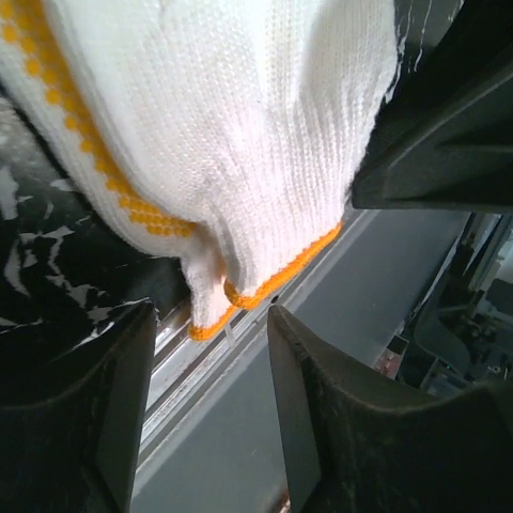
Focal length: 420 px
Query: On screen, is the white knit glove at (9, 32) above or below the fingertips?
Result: The white knit glove at (9, 32) appears above the fingertips in the photo.
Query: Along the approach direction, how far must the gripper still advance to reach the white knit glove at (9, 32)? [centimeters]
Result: About 0.8 centimeters along the axis.
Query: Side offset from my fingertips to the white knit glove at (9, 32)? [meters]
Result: About 0.041 meters left, I think.
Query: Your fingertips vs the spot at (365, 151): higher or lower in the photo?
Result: The fingertips are lower in the photo.
